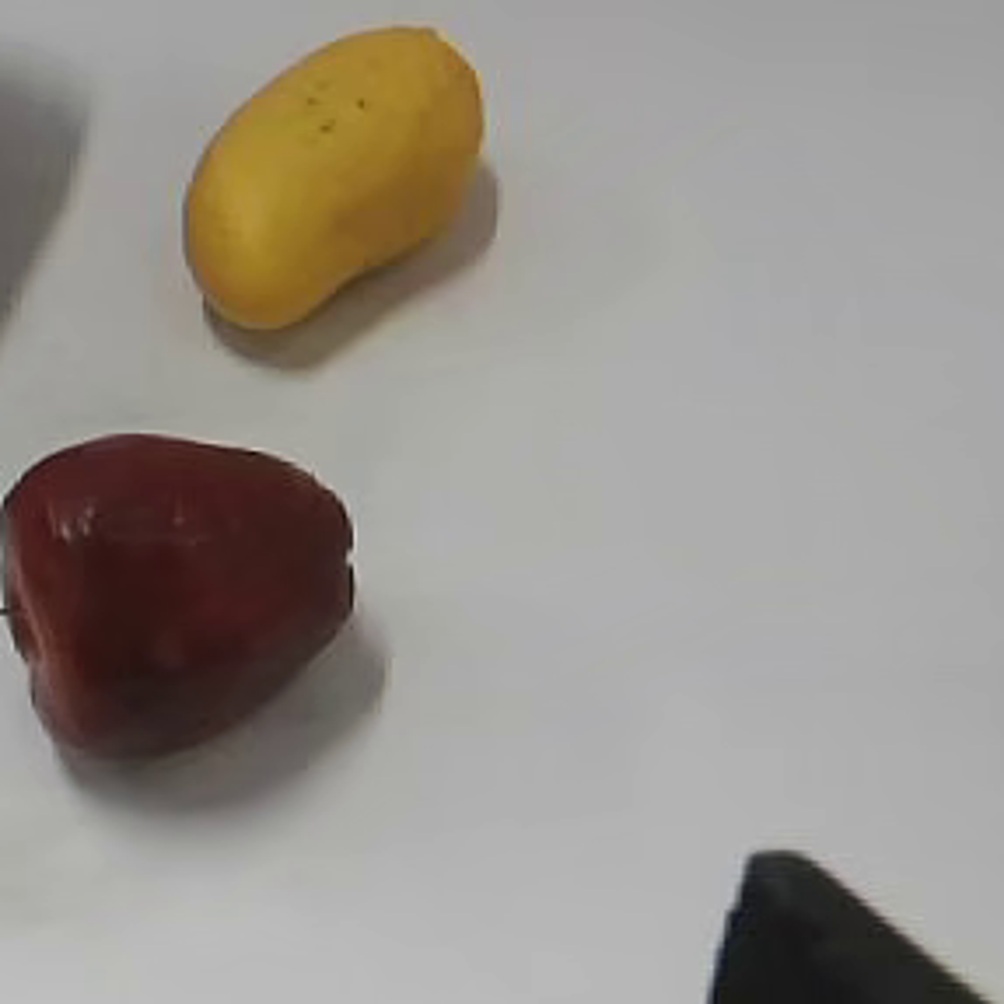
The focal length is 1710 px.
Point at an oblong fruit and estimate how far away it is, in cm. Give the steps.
Location: (334, 169)
Edge pixels: (190, 261), (478, 82)
Size in pixels = √((478 - 190)² + (261 - 82)²) = 339 px
Real size ≈ 10.5 cm
Distance from the camera = focal length × real size / size in pixels = 1710 × 10.5 / 339 = 53.0 cm
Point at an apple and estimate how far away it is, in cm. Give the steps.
Location: (173, 592)
Edge pixels: (4, 604), (354, 587)
Size in pixels = √((354 - 4)² + (604 - 587)²) = 350 px
Real size ≈ 8.3 cm
Distance from the camera = focal length × real size / size in pixels = 1710 × 8.3 / 350 = 40.6 cm
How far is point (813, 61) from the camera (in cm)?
61.6
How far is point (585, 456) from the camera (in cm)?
49.1
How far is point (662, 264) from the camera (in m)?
0.545
